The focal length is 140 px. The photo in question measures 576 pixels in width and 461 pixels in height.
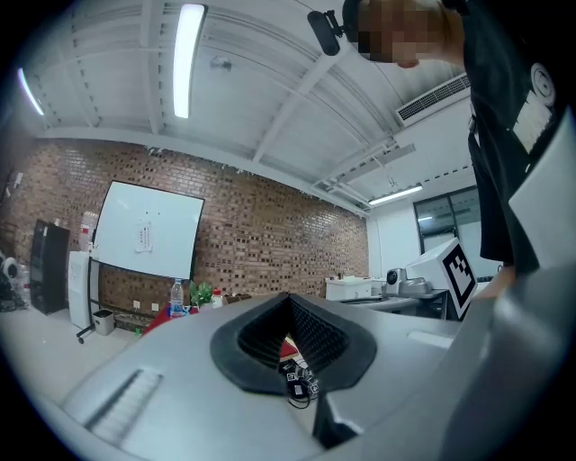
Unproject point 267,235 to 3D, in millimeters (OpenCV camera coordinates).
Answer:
(-320, 102, 2096)

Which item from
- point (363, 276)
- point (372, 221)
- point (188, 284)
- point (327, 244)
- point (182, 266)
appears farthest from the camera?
point (372, 221)

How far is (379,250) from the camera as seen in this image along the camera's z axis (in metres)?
3.384

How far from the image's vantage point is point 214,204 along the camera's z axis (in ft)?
5.739

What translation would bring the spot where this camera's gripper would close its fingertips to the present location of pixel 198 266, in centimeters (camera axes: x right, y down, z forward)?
(-113.8, 42.6, 138.6)

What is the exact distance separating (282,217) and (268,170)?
0.890 metres

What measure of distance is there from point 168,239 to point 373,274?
4.408m

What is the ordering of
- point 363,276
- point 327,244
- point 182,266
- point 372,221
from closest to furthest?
point 182,266 → point 327,244 → point 363,276 → point 372,221

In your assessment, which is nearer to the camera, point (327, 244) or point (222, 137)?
point (222, 137)

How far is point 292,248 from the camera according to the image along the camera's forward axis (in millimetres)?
2294

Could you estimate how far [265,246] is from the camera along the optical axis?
6.699 feet

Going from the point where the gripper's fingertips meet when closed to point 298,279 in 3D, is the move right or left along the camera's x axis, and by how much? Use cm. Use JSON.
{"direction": "right", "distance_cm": 16.4}

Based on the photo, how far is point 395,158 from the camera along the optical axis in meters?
1.881

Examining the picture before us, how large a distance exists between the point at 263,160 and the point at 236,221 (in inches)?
54.11

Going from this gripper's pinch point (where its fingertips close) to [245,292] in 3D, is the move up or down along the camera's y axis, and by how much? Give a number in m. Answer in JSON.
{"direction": "down", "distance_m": 0.827}

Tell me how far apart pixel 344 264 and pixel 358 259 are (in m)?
0.669

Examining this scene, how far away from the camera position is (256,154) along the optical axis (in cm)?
206.2

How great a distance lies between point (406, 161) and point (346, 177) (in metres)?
1.309

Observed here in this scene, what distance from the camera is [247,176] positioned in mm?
2102

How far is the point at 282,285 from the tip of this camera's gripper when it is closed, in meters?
2.118

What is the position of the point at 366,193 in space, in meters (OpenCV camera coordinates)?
(2.164, -0.990, 3.380)

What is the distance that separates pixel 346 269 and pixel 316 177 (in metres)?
2.219

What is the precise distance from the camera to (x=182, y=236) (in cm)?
121.9

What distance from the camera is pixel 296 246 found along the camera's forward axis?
2.337 metres

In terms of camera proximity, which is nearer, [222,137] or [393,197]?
[222,137]

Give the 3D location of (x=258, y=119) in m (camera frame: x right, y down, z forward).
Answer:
(-0.420, -1.565, 1.603)

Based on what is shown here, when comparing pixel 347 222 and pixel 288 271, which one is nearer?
pixel 288 271
